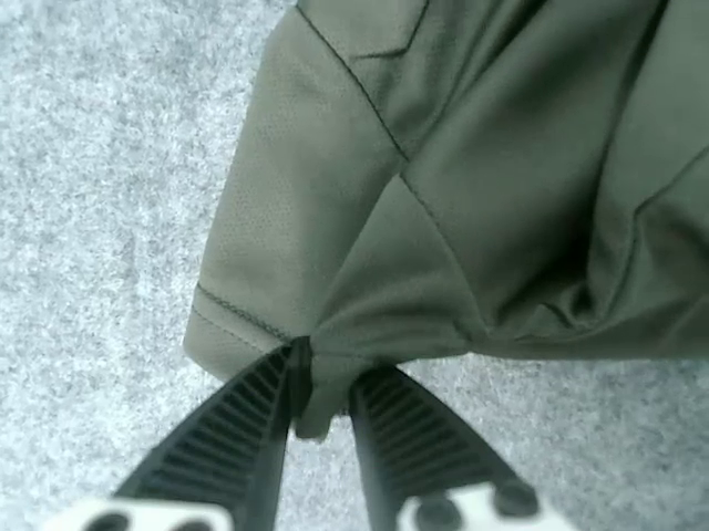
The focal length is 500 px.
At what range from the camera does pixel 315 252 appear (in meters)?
0.145

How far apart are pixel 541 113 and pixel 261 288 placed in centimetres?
9.0

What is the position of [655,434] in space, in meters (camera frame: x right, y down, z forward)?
(0.100, 0.055, 0.166)

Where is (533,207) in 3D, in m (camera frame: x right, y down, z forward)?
(0.045, -0.015, 0.126)

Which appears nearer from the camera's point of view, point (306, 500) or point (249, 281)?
point (249, 281)

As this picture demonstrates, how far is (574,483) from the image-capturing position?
0.557ft

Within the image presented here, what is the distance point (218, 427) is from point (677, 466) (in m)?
0.156

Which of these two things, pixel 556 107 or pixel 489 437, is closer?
pixel 556 107

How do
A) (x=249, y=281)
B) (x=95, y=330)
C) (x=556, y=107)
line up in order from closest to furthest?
(x=556, y=107) → (x=249, y=281) → (x=95, y=330)

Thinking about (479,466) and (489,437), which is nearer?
(479,466)

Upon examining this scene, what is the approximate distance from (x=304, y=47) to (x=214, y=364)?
9.8 cm

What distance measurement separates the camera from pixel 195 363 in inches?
6.64

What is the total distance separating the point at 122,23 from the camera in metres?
0.153

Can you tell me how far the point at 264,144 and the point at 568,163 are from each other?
8.3 cm

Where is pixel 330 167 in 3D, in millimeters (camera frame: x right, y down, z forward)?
(-6, -28, 143)

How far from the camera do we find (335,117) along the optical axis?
14.1cm

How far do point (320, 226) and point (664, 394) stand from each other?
12.5 cm

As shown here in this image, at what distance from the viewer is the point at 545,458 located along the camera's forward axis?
169mm

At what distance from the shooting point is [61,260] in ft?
0.549

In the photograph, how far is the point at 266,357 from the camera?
123mm

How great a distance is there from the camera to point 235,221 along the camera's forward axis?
0.150 m

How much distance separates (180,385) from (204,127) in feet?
0.283

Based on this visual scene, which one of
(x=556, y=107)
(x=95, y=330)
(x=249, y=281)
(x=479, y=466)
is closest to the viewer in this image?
(x=479, y=466)
